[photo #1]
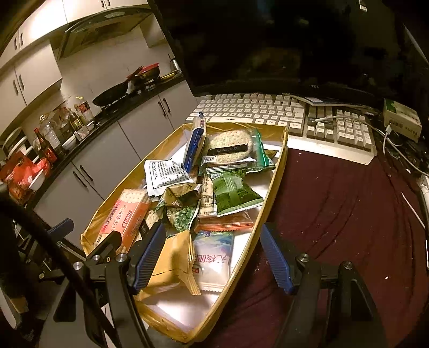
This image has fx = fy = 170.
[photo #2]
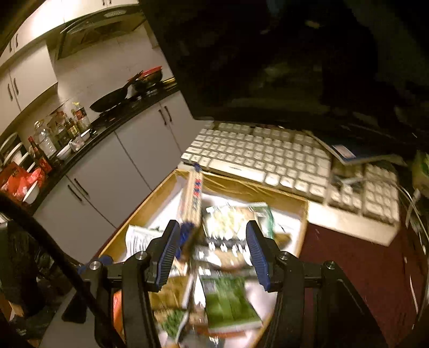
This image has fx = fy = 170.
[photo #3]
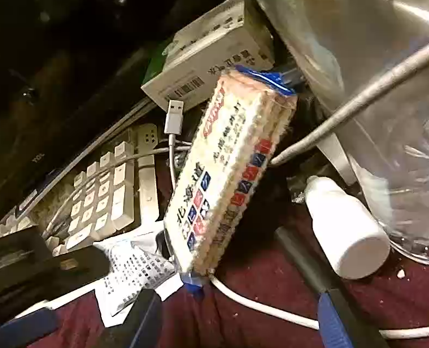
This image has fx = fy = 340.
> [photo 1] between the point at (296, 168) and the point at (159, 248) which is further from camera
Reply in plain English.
The point at (296, 168) lies farther out.
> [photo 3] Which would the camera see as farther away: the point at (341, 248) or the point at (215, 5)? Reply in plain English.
The point at (215, 5), I'd say.
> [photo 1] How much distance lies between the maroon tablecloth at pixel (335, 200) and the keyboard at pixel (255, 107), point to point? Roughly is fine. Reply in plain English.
26 cm or so.
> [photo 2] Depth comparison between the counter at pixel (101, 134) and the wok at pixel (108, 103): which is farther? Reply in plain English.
The wok is the farther one.
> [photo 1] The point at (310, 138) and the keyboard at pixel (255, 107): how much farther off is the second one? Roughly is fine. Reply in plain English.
By about 8 cm.
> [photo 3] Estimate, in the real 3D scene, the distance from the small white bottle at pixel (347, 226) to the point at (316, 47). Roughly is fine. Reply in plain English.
approx 7 cm
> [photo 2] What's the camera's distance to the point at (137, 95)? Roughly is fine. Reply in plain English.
Close to 105 cm.
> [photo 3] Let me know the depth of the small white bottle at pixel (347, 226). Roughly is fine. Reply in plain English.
The small white bottle at pixel (347, 226) sits about 12 cm away.
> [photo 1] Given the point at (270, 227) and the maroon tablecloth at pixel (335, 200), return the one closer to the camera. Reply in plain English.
The point at (270, 227) is the nearer one.
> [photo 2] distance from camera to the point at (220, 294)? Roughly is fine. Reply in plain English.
That's 12 cm.
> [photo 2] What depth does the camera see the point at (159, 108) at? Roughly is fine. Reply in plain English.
Looks like 98 cm.
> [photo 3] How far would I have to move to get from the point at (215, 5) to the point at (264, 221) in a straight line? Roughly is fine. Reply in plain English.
The distance is about 20 cm.
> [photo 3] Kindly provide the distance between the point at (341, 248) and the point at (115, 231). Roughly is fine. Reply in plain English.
Around 18 cm.
